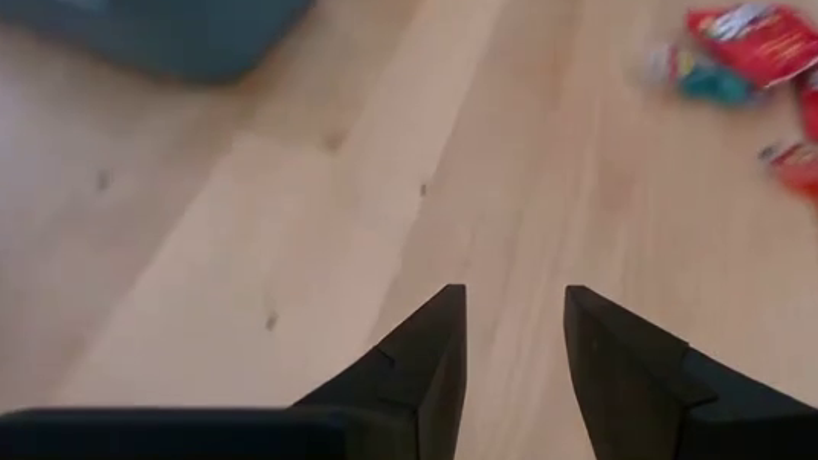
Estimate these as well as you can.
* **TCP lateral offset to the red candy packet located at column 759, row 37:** 0.149 m to the right.
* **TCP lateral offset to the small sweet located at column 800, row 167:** 0.159 m to the right.
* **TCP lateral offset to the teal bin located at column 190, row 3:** 0.128 m to the left.
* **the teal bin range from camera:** 0.198 m.
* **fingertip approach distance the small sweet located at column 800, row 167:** 0.158 m.
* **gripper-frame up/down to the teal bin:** 0.070 m up.
